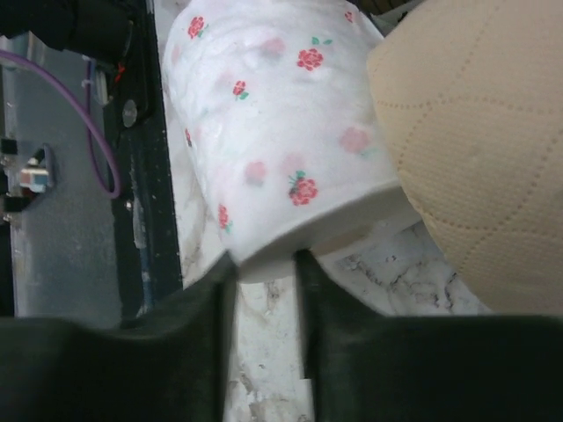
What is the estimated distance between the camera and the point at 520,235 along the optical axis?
7.5 cm

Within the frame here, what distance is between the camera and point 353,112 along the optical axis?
11.3 centimetres

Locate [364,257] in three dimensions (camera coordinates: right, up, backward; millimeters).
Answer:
(49, -27, -207)

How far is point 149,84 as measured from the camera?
1.175 ft

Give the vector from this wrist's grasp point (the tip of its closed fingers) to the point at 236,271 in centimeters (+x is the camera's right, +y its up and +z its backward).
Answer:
(-1.0, -0.3, 2.4)

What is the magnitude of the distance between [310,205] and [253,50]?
64 mm

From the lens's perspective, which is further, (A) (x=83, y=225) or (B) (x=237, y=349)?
(A) (x=83, y=225)

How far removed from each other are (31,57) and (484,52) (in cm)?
72.7

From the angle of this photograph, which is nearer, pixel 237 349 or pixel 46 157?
pixel 237 349

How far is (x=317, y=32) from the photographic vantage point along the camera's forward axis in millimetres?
125

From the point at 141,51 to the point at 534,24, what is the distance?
0.381 metres

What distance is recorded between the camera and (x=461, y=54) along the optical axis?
0.079 m

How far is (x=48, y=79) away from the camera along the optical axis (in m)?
0.311

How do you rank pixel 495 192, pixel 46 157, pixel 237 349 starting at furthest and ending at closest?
pixel 46 157 → pixel 237 349 → pixel 495 192

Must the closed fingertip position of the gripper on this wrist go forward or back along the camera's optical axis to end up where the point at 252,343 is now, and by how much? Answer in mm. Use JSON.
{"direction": "forward", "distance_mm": 119}

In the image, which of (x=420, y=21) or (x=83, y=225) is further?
(x=83, y=225)

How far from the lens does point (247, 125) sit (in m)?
0.123

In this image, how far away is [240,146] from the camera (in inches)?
4.85

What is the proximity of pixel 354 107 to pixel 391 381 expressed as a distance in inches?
3.77

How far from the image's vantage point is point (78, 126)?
1.588ft

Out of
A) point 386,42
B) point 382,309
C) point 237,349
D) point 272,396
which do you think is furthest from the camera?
point 237,349

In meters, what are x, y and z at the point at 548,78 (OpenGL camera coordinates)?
(0.051, 0.026, -0.066)

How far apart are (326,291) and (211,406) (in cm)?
4.0

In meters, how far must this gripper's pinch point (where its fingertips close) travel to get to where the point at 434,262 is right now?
0.093

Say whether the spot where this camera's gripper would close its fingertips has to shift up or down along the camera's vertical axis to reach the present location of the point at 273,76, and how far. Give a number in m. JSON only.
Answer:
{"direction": "up", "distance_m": 0.067}

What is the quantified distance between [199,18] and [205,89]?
0.033 m

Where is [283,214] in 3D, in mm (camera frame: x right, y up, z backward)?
(0, 0, -113)
